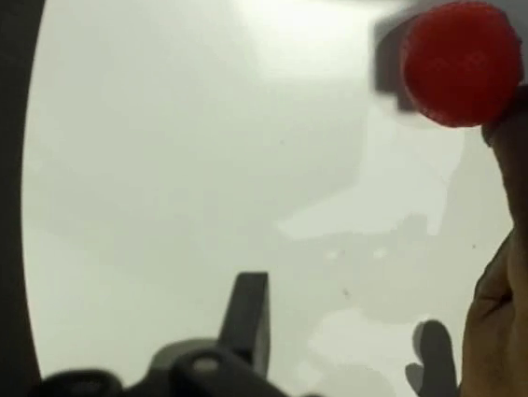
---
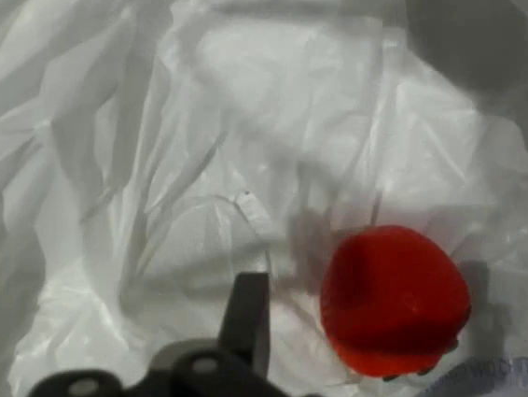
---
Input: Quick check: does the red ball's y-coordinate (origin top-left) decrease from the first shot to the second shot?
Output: no
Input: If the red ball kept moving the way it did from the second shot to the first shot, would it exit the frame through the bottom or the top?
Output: the top
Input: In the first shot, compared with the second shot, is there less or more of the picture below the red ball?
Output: more
